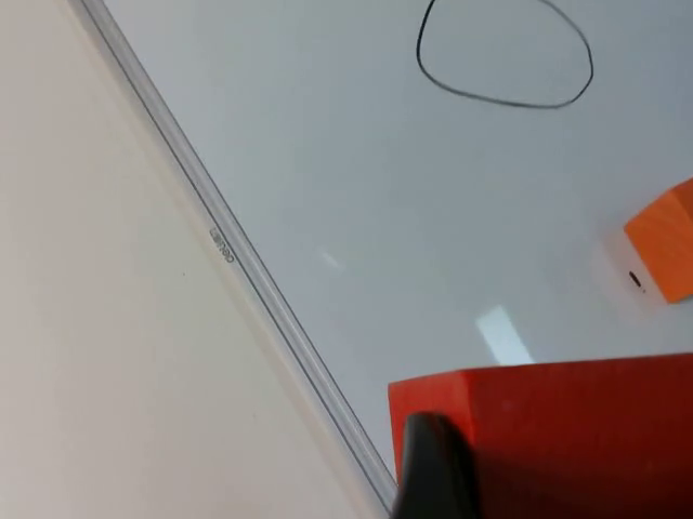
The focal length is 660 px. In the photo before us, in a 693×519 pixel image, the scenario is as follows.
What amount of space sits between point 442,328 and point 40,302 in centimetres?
20.9

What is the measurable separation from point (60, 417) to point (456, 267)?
217 millimetres

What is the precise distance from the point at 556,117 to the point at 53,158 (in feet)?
0.950

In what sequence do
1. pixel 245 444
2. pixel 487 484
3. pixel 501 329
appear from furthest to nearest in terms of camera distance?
pixel 501 329 > pixel 245 444 > pixel 487 484

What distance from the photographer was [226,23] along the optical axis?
0.400 m

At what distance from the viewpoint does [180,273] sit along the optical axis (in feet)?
1.166

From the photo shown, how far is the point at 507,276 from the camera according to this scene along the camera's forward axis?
367 mm

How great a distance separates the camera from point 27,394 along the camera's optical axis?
0.330m

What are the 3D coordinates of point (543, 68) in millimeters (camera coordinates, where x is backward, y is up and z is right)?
(-409, 124, 118)

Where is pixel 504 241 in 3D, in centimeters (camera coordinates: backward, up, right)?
(-37.3, 1.7, 8.6)

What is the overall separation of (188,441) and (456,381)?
0.795 feet

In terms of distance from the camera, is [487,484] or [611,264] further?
[611,264]

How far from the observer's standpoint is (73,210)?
0.361m

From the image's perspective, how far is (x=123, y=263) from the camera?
1.164 ft

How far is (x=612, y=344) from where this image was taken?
0.360 metres

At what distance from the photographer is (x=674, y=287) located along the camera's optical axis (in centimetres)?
36.0

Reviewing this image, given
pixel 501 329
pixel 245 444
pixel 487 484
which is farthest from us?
pixel 501 329

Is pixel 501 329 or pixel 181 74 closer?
pixel 501 329

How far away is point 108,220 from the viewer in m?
0.361

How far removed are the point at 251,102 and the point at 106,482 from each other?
8.59 inches

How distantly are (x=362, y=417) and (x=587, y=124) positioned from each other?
0.723 feet

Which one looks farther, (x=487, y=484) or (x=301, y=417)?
(x=301, y=417)

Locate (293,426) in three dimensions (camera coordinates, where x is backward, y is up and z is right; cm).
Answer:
(-33.5, -7.8, -2.8)
